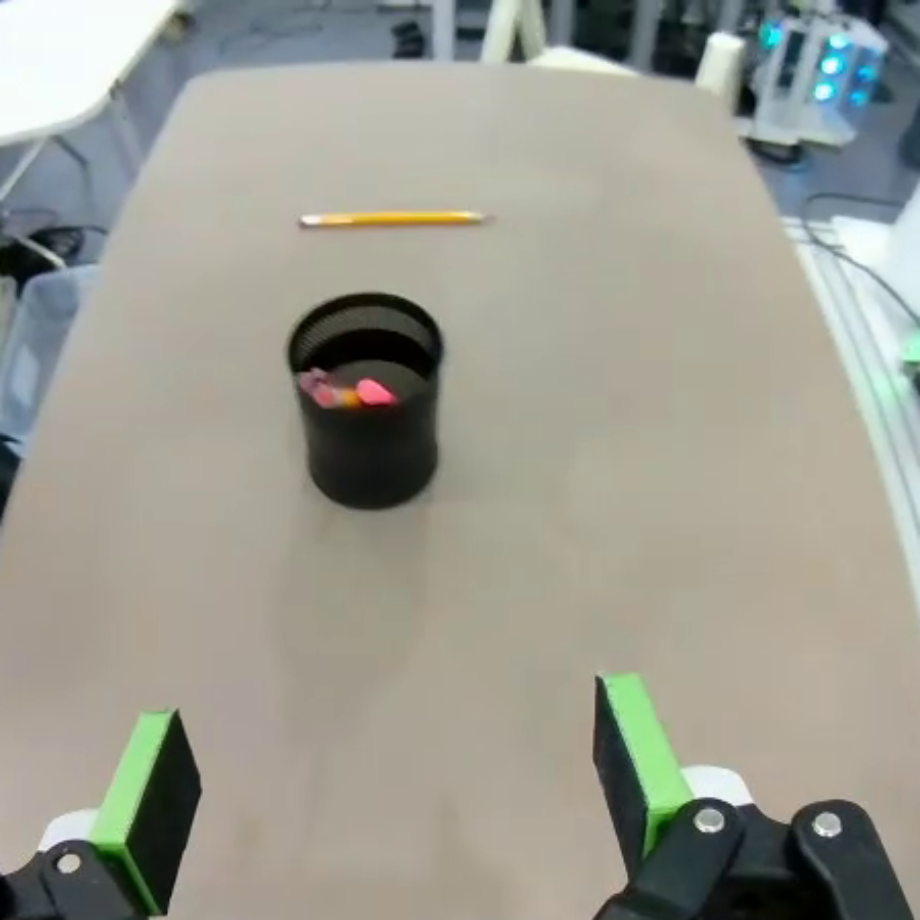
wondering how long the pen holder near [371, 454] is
0.122 meters

